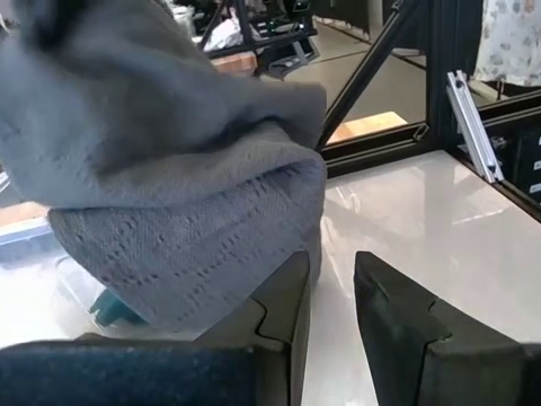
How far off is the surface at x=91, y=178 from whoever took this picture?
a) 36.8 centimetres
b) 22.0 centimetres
b)
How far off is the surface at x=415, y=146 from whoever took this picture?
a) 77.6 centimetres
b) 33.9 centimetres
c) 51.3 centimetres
c)
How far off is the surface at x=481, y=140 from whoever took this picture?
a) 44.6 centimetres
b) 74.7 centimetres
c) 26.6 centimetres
a)
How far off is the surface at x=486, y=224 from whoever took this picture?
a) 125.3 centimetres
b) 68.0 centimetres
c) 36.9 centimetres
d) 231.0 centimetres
c)
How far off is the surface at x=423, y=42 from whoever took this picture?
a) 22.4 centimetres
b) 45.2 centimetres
b)
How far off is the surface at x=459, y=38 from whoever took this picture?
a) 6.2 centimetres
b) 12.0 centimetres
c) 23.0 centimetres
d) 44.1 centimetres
d)
